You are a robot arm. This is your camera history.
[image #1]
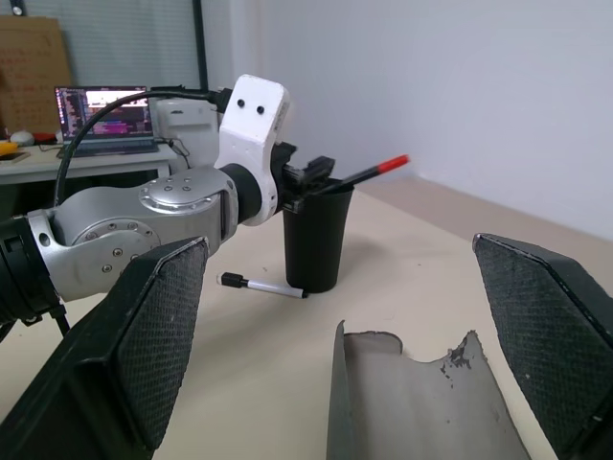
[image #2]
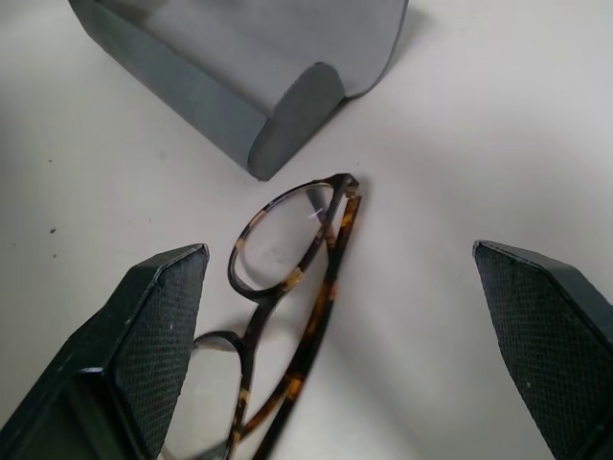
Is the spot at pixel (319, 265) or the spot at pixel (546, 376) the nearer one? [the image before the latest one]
The spot at pixel (546, 376)

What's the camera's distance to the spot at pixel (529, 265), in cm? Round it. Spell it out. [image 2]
Eight centimetres

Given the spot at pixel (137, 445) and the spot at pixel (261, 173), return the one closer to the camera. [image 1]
The spot at pixel (137, 445)

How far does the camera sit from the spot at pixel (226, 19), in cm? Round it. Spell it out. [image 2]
Twenty-four centimetres

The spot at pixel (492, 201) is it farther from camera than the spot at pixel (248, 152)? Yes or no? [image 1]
Yes

